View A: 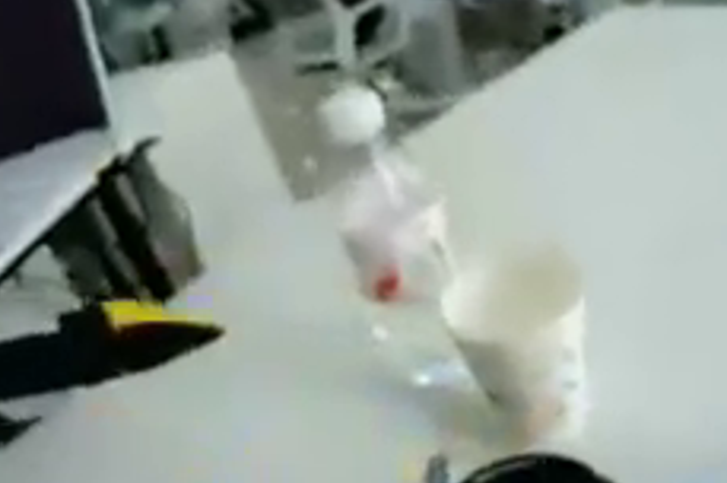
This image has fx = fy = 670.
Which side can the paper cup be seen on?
right

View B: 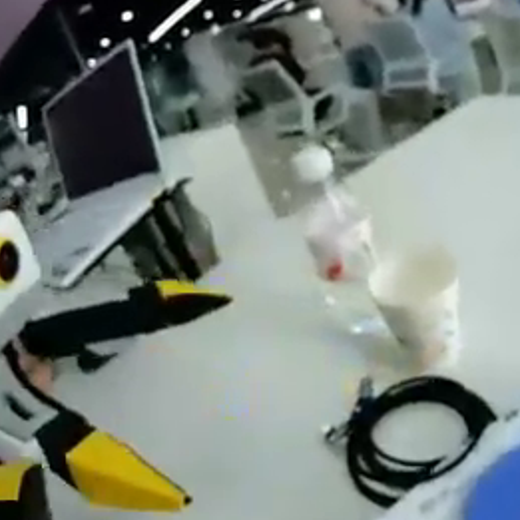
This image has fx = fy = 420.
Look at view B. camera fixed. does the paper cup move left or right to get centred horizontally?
left

